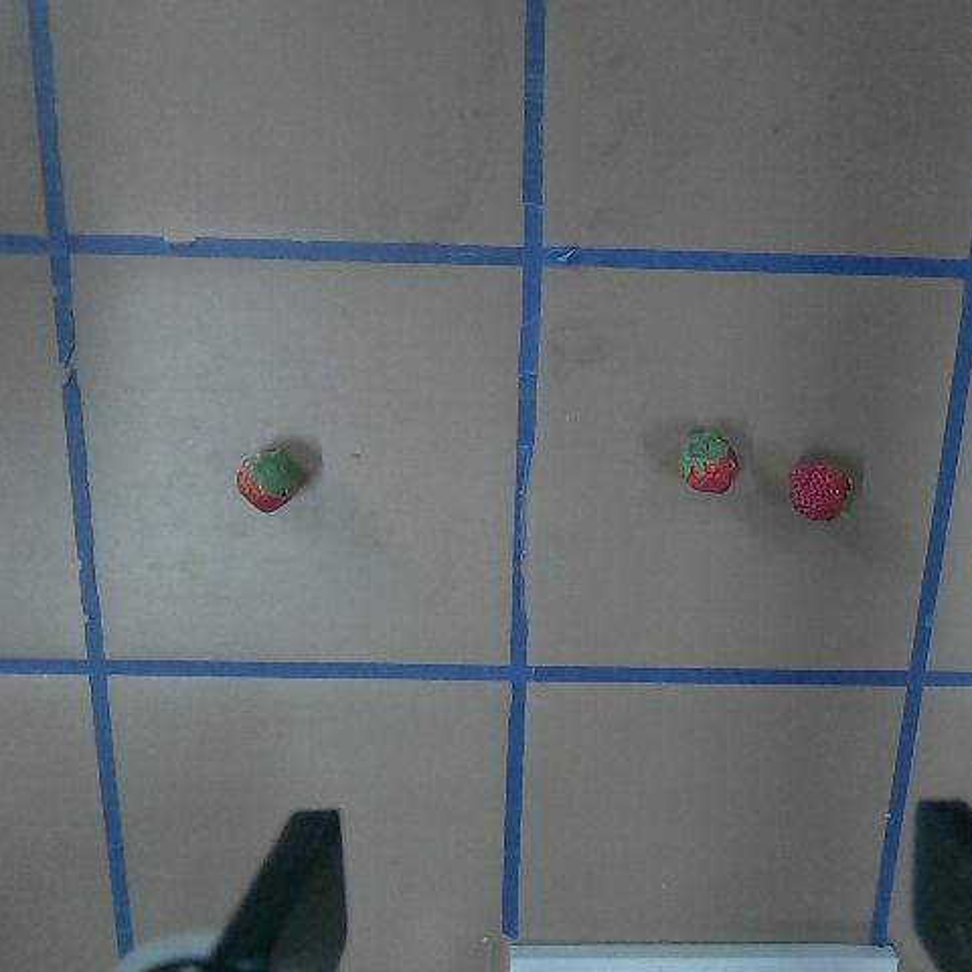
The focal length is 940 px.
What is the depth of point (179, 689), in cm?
54.8
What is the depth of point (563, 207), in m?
0.487
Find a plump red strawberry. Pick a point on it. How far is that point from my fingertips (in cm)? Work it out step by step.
Where the fingertips would meet: at (623, 827), depth ≈ 16.0 cm
Plump red strawberry: at (821, 487), depth ≈ 50.3 cm
Forward = object depth - fingertip depth = 50.3 - 16.0 = 34.3 cm
Right of the fingertips ≈ 13.2 cm
Down from the fingertips ≈ -5.9 cm
Straight-line distance = √(forward² + right² + down²) = √(34.3² + 13.2² + (-5.9)²) = 37.2 cm
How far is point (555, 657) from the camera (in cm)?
55.1
